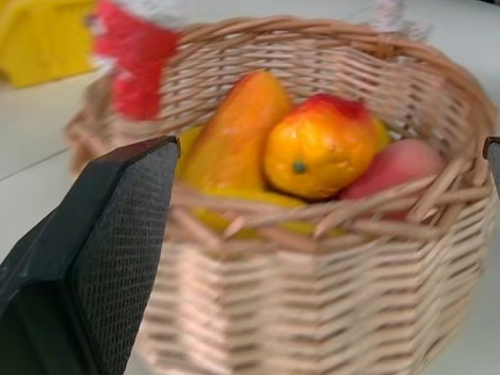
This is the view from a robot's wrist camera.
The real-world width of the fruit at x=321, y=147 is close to 6.1 cm.
